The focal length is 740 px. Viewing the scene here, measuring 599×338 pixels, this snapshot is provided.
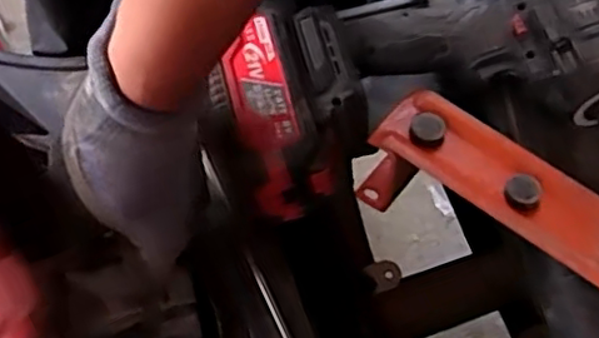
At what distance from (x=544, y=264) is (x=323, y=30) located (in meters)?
0.185

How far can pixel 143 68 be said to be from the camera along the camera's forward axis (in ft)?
1.064

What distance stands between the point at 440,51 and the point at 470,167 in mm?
74

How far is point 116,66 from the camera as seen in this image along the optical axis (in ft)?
1.086

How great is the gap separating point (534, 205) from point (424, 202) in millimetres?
426

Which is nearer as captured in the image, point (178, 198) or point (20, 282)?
point (20, 282)

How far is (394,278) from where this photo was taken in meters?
0.459

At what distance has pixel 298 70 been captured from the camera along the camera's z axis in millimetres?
414

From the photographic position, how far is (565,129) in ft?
1.415

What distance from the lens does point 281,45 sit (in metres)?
0.420

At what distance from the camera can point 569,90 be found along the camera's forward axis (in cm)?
40.2

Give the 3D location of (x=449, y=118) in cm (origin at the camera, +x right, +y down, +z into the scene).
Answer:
(8.7, -2.9, 41.8)

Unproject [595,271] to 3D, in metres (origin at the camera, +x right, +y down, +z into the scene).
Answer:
(0.153, 0.053, 0.366)

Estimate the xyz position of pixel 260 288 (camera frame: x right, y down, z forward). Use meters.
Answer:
(-0.021, 0.068, 0.425)

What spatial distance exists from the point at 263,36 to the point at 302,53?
24 millimetres

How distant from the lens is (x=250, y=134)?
399 millimetres

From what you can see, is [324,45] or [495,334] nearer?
[324,45]

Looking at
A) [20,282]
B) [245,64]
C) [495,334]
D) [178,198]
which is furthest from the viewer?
[495,334]

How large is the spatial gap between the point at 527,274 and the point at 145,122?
0.763 feet

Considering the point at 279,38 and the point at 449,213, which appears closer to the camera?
the point at 279,38

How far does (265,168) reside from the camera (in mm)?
390

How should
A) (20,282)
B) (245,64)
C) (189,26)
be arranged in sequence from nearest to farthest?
(20,282), (189,26), (245,64)

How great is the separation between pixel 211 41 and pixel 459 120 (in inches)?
6.45
